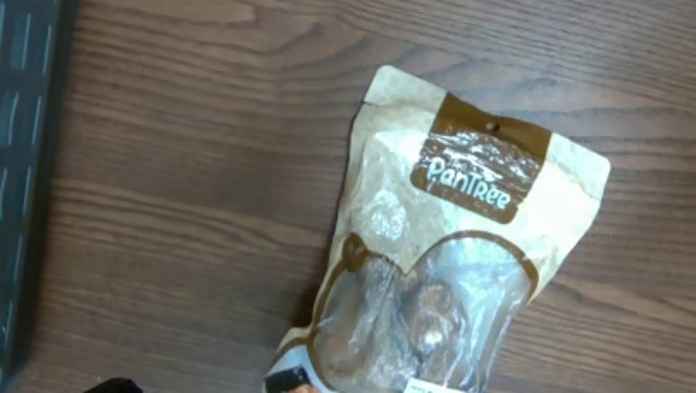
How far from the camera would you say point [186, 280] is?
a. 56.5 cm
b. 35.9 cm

b

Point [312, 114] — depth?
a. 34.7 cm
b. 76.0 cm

a

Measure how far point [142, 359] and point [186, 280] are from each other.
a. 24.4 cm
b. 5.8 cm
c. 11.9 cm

b

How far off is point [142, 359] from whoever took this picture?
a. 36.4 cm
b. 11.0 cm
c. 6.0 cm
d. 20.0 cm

a

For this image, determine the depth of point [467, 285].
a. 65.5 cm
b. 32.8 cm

b

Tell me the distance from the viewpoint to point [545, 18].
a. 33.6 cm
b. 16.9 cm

a

